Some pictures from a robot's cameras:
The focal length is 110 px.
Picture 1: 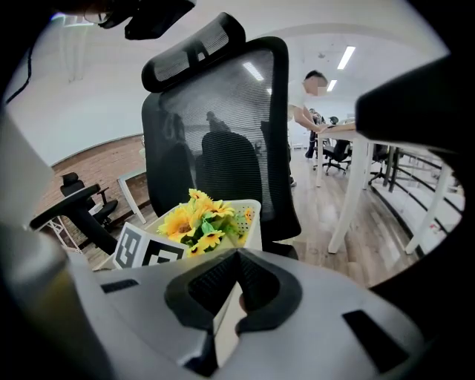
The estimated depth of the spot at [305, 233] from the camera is 77.1 cm.
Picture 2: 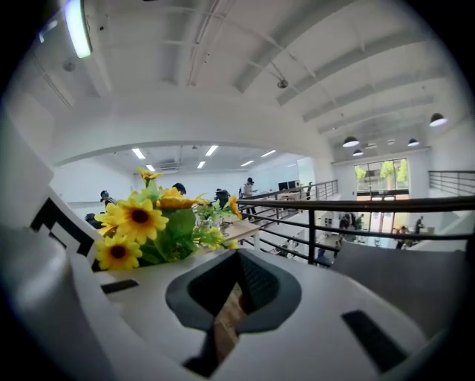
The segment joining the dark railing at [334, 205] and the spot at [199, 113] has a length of 239.6 cm.
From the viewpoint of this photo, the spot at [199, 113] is 180.2 cm away.
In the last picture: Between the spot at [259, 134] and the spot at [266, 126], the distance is 39.6 cm.
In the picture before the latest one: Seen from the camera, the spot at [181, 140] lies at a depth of 27.7 cm.
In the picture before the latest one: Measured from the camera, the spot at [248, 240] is 14.6 cm away.
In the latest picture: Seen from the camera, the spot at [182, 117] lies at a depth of 164.0 cm.
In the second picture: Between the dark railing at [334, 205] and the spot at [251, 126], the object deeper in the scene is the spot at [251, 126].
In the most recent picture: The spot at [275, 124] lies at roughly 286.7 cm from the camera.
